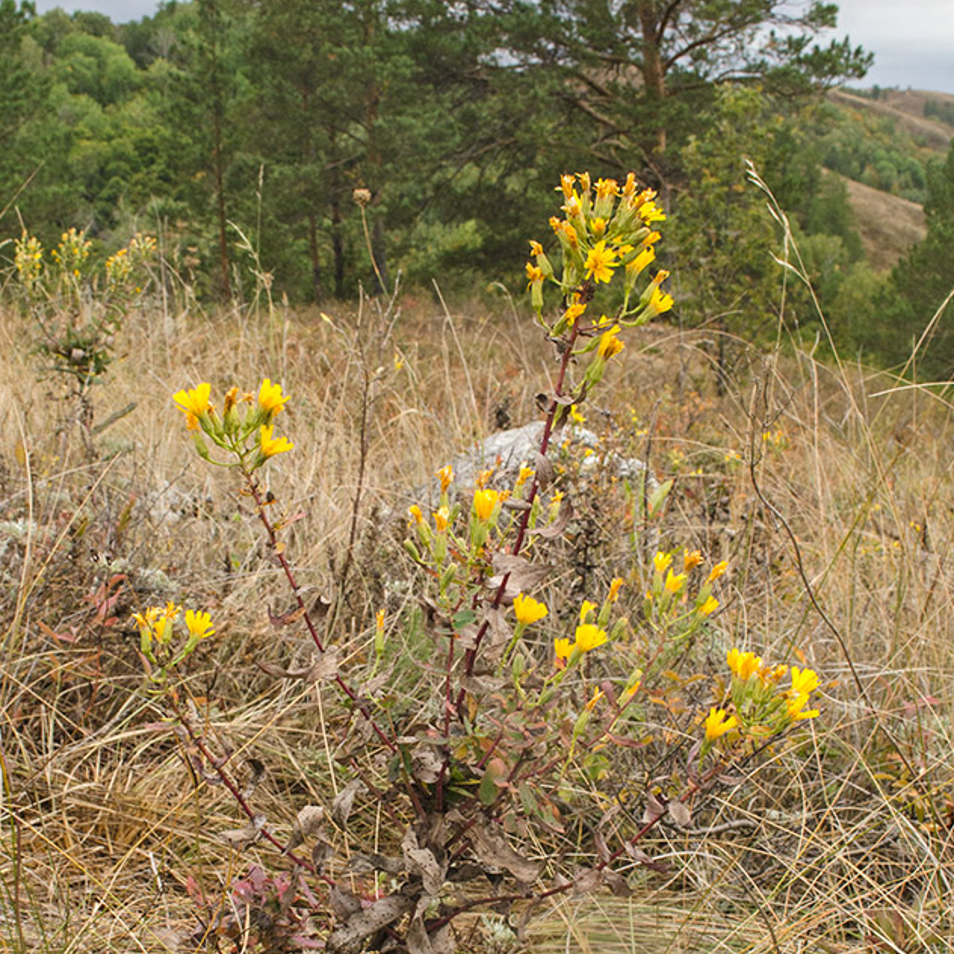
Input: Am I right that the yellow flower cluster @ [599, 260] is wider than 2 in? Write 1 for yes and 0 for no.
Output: 1
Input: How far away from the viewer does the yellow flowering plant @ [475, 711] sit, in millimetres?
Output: 659 mm.
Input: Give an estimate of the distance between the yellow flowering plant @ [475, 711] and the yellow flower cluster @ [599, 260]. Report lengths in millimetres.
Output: 240 mm.
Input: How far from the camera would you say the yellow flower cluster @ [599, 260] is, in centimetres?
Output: 62.3 cm.
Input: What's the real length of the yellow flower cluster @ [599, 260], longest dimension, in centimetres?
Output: 10.9 cm.
